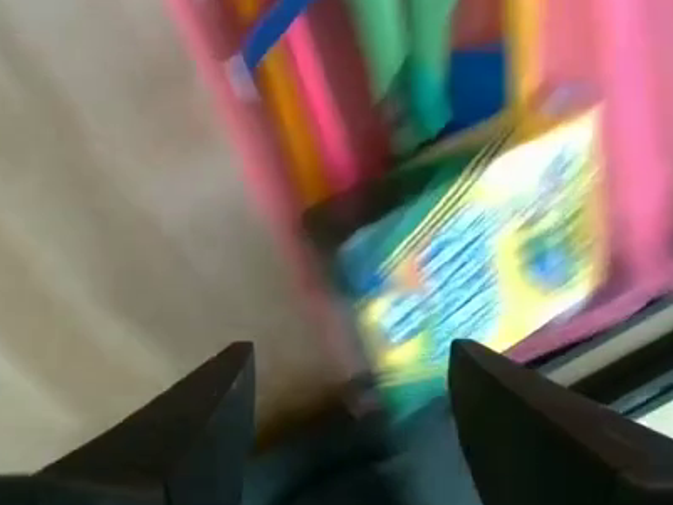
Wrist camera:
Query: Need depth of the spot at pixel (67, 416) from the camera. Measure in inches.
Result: 8.9in
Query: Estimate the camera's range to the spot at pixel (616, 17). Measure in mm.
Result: 205mm
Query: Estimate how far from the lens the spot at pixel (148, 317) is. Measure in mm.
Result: 216mm
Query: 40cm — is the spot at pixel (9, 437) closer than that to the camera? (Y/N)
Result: Y
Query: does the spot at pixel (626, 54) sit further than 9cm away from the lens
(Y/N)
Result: Y
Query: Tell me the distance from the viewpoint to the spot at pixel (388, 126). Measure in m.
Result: 0.205m
